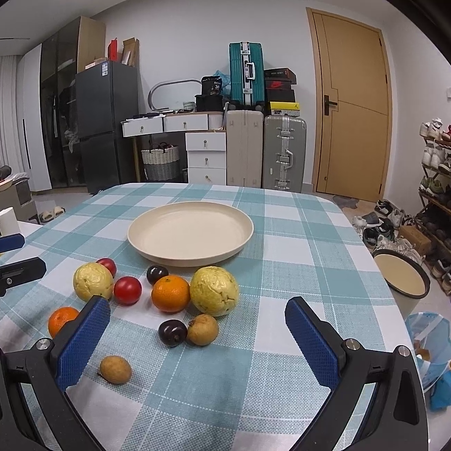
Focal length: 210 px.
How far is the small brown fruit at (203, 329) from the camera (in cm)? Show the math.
Real span ~ 2.8 cm
Edges: (188, 326), (218, 333)
Apparent span = sqrt((218 - 188)**2 + (333 - 326)**2) = 31 px
Distance from the camera = focal length * real span / apparent span = 210 * 2.8 / 31 = 19.0 cm
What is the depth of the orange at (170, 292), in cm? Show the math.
Real span ~ 4.0 cm
Edges: (170, 275), (170, 312)
Apparent span = 312 - 275 = 37 px
Distance from the camera = focal length * real span / apparent span = 210 * 4.0 / 37 = 22.7 cm
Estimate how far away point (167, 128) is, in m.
1.824
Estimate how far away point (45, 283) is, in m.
0.260
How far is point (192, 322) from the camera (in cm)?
18.4
